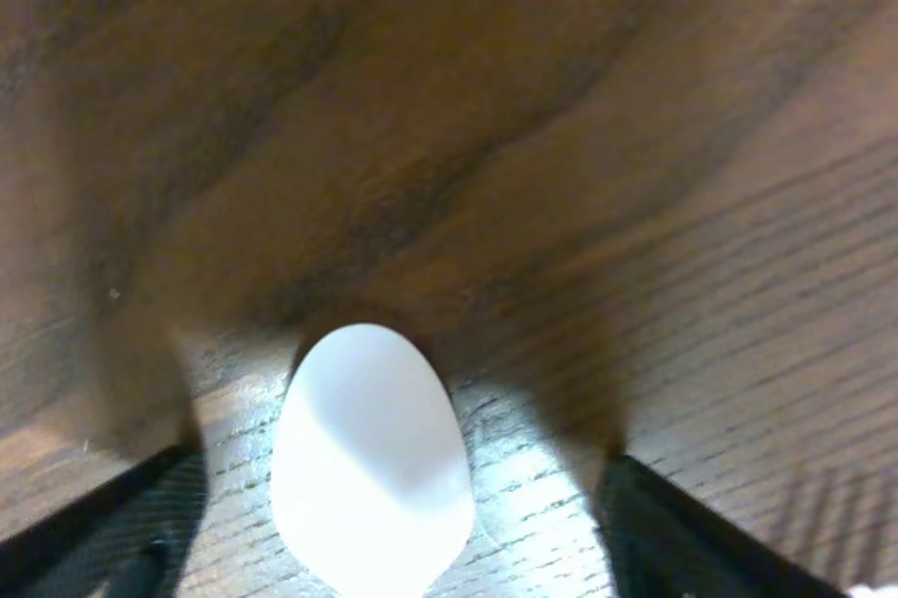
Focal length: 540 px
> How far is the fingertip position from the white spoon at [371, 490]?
0.3 inches
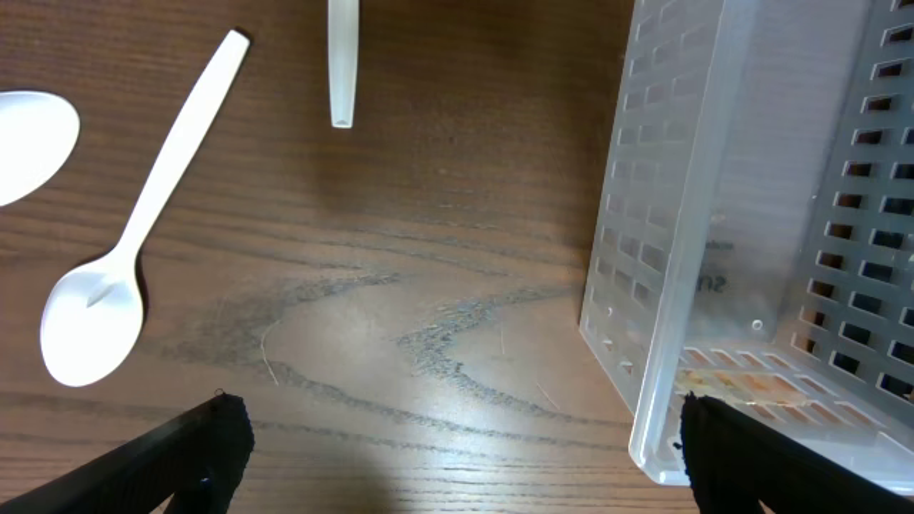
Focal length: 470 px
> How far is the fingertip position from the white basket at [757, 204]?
7.5 inches
